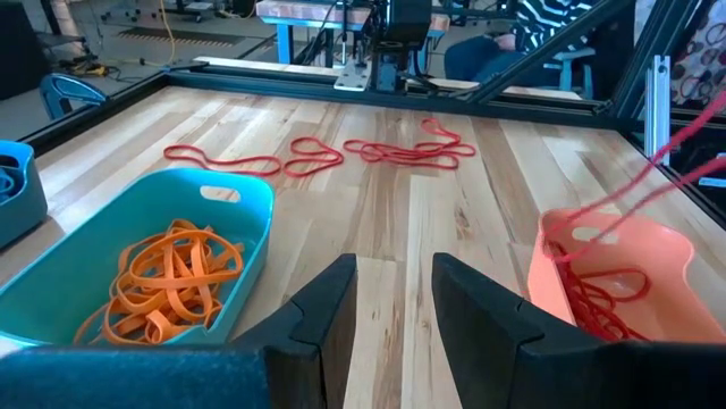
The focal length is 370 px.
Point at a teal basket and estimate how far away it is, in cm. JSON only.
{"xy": [24, 205], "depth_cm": 28.6}
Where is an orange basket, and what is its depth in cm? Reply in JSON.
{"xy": [669, 316], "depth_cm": 24.7}
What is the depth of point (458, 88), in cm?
60.4
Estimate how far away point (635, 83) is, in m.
0.52
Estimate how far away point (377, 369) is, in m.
0.22
